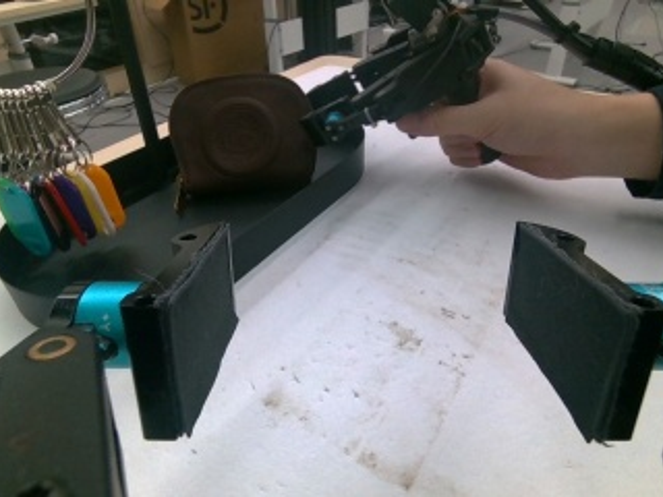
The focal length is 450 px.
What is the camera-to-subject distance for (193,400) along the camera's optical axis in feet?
0.27

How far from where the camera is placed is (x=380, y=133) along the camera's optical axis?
45.0cm

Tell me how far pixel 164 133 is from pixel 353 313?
0.34 m

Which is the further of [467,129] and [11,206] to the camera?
[467,129]

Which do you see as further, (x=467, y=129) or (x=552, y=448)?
(x=467, y=129)

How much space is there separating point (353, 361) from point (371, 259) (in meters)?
0.08

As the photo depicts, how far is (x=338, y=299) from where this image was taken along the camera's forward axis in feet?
0.86

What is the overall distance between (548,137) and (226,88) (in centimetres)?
22.4

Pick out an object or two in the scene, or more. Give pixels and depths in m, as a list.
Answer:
- pouch (237, 135): 0.323 m

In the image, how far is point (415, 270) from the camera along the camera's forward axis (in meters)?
0.28

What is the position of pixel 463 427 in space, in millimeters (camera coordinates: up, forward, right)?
(-78, 196, 58)

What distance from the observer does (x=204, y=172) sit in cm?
33.5

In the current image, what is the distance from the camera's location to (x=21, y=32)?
1.71 metres

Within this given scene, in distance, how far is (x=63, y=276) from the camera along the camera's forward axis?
0.29 meters

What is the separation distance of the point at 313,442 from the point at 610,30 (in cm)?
360.5

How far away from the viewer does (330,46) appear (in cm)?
138.2

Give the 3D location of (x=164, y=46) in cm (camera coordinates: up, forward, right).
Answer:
(120.2, 266.2, -99.2)

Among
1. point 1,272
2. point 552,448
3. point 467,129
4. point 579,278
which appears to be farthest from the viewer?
point 467,129
